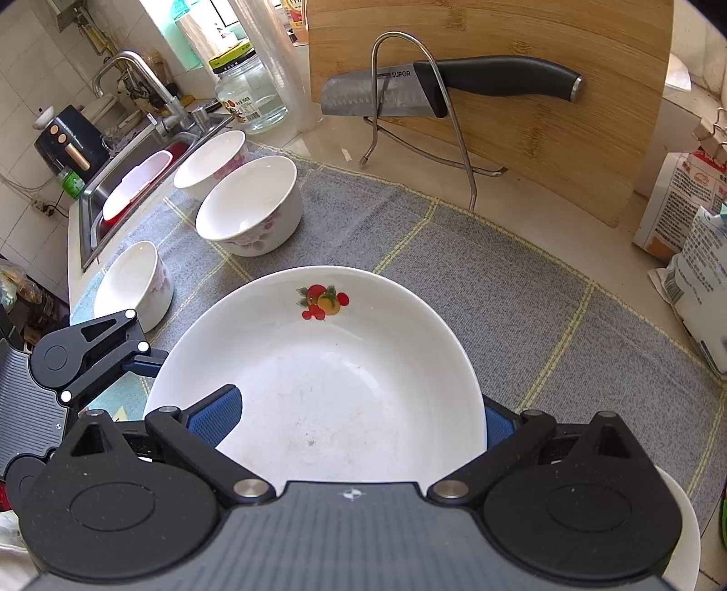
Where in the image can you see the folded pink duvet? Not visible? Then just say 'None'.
None
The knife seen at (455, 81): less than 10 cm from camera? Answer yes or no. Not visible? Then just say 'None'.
No.
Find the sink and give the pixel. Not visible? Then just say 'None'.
(91, 200)
